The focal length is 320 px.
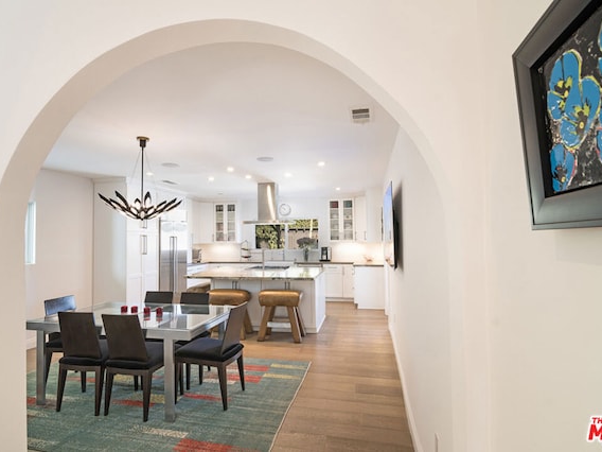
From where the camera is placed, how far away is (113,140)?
3.50 metres

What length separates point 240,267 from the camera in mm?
8309

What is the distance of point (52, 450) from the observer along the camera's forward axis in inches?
88.6

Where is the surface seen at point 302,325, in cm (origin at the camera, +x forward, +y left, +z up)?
(500, -2, -156)

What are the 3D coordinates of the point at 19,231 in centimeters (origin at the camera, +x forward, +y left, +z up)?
(151, 134, -3)

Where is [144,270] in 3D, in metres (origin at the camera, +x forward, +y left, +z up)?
(6.06, 2.99, -0.84)

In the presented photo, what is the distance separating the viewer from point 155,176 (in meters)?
5.54

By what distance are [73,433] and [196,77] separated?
9.26 feet

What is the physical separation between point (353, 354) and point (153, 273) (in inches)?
170

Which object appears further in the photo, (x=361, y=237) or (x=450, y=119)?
(x=361, y=237)

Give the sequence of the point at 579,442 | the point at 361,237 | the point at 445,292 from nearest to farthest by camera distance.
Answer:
the point at 579,442
the point at 445,292
the point at 361,237

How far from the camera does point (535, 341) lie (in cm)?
70

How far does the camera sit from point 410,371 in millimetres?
2573

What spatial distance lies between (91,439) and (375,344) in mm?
3395

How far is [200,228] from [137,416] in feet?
20.8

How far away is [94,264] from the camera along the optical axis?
18.5 ft

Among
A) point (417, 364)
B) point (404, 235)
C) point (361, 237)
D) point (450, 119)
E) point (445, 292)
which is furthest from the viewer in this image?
point (361, 237)

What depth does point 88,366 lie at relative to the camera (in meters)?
2.74

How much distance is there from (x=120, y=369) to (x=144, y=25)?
102 inches

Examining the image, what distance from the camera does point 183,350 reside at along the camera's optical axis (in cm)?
291

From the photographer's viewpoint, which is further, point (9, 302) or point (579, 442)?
point (9, 302)

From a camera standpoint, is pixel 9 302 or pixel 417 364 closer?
pixel 9 302

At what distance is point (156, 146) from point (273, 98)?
6.44ft
